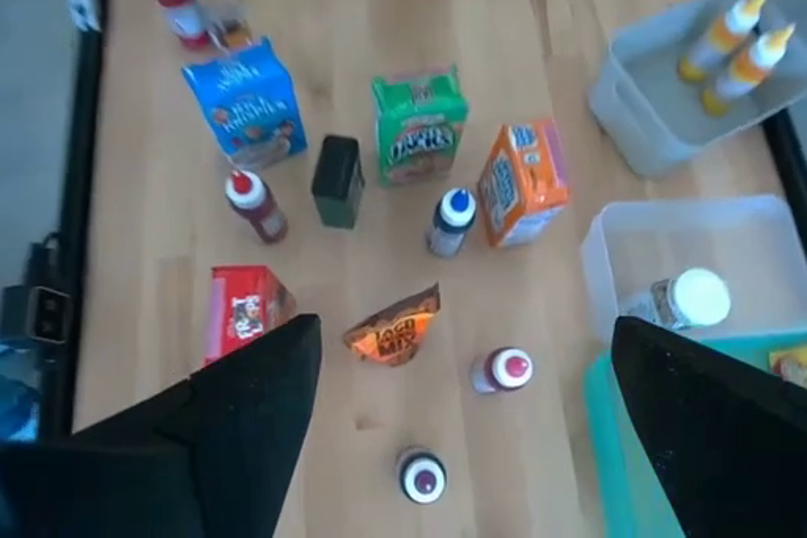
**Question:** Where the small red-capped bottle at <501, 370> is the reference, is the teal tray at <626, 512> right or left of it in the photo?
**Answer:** right

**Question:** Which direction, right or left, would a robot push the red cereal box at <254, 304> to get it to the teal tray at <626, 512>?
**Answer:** right

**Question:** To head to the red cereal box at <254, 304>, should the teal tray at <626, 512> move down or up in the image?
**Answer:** up

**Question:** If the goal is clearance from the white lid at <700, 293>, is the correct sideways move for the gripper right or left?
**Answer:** left

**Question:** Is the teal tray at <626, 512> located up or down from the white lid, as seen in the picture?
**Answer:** down

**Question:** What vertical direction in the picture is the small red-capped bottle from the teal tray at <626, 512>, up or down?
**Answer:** up

